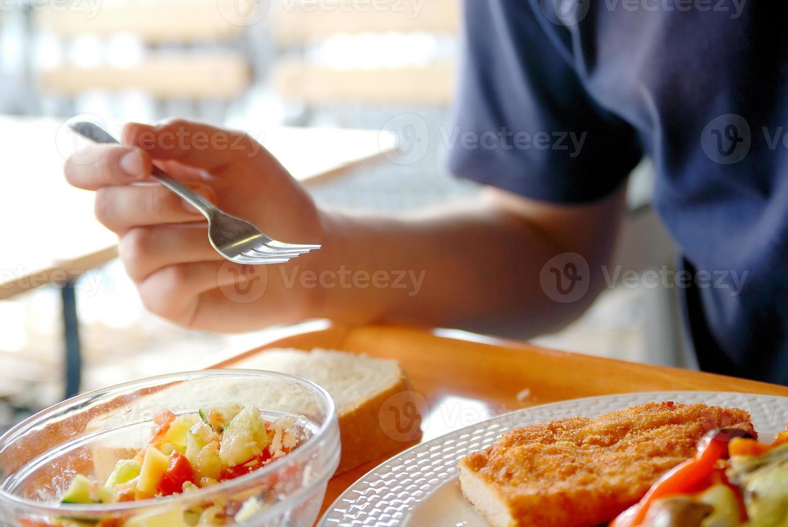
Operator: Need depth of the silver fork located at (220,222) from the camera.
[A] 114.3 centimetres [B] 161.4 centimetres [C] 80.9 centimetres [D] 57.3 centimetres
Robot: D
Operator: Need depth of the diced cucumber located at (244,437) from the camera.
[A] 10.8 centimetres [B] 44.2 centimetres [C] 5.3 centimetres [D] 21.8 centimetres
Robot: B
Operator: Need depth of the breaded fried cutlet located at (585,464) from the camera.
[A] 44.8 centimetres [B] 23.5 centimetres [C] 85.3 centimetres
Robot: A
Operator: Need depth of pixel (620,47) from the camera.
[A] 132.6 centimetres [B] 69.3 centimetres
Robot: B
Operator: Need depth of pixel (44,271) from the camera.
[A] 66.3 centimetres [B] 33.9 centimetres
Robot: A
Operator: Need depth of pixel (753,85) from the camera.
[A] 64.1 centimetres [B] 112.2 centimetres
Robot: A
